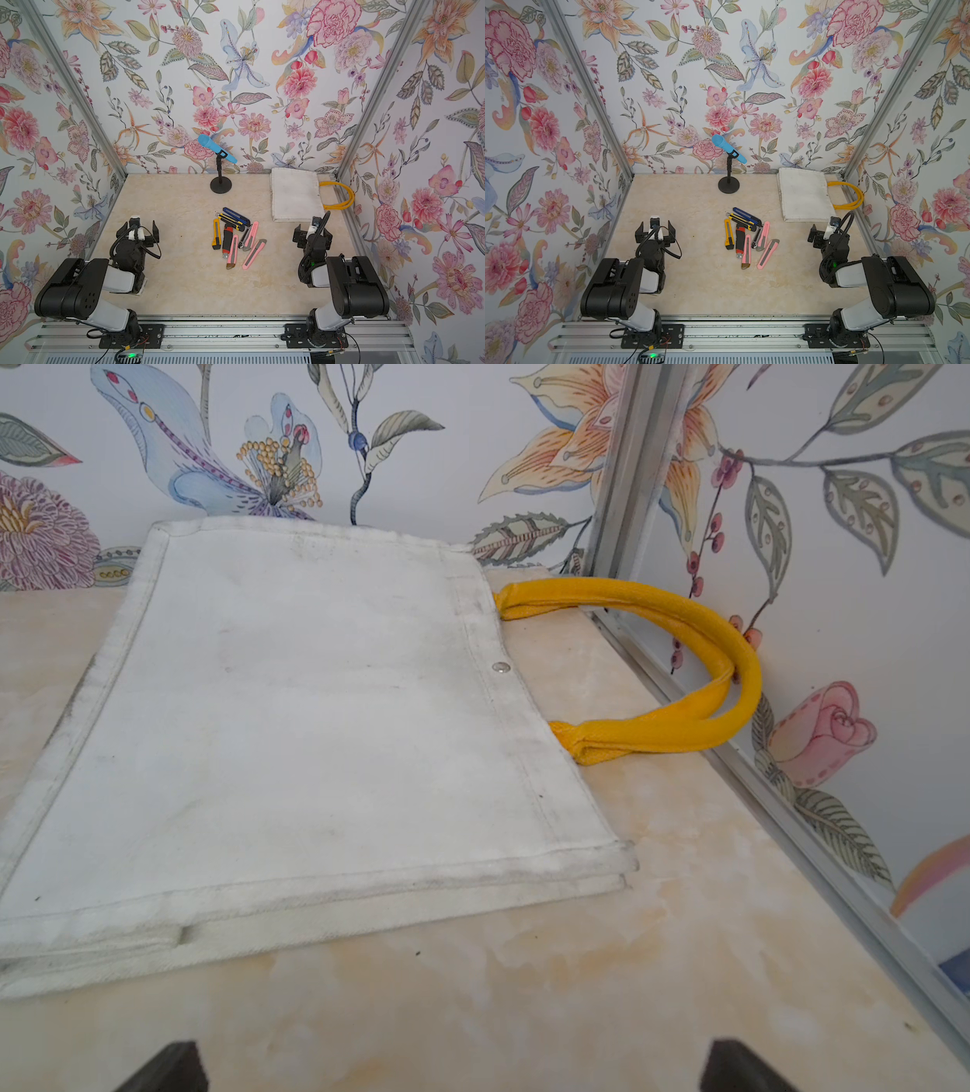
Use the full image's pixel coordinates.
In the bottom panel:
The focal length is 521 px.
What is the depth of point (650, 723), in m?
0.286
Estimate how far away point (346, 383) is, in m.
0.370
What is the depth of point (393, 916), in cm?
20.5
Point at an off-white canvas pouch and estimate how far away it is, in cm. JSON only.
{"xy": [289, 723], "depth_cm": 27.4}
